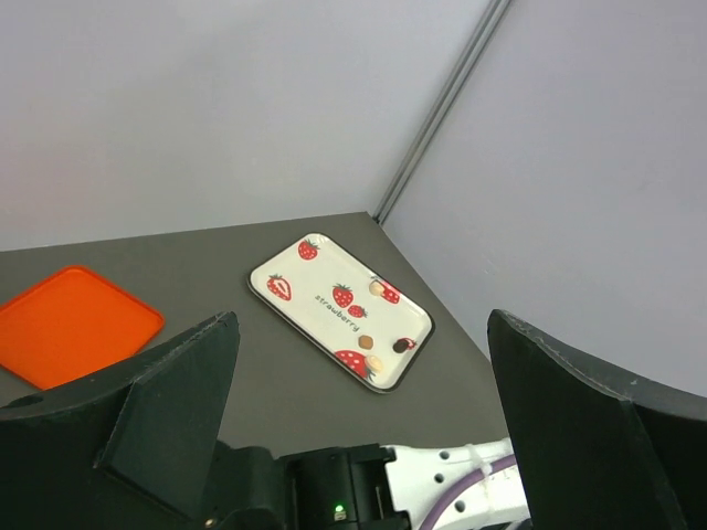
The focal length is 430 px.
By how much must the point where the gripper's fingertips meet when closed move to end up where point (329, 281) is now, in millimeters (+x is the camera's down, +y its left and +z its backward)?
(13, 63, -771)

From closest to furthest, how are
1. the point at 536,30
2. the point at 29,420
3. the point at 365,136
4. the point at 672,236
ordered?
1. the point at 29,420
2. the point at 672,236
3. the point at 536,30
4. the point at 365,136

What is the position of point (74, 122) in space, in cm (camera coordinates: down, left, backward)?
(-20.0, 39.6, -59.4)

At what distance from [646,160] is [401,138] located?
506mm

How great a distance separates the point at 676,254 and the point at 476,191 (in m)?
0.401

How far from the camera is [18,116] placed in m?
0.553

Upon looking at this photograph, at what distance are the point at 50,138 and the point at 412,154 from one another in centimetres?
74.2

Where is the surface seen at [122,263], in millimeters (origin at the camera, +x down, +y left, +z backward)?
(-4, 412, -744)

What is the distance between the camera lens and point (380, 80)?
85.2 cm

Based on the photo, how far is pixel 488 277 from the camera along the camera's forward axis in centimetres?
98.0

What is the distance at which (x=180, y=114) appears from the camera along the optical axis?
0.674m

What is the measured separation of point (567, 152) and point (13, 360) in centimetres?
94.7

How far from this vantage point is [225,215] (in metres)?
0.892

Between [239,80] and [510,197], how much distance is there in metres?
0.578

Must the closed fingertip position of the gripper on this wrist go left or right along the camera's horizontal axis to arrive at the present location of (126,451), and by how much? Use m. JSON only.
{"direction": "left", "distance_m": 0.045}

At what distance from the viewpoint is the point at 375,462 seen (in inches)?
12.30

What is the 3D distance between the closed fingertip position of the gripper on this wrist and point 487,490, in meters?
0.225

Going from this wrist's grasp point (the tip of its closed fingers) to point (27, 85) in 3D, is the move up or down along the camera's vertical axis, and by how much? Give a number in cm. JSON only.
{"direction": "up", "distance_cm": 24.5}

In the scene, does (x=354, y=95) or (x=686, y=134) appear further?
(x=354, y=95)

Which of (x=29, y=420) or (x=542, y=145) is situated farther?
(x=542, y=145)

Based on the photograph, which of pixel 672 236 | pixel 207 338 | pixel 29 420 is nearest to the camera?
pixel 29 420

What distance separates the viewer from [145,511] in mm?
88

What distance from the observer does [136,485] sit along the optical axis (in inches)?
3.31

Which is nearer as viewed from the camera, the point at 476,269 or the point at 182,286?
the point at 182,286

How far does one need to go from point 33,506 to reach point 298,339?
73.2 cm

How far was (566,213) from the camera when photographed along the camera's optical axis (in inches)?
32.51

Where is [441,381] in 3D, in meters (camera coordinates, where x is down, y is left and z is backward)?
(0.228, -0.162, -0.851)
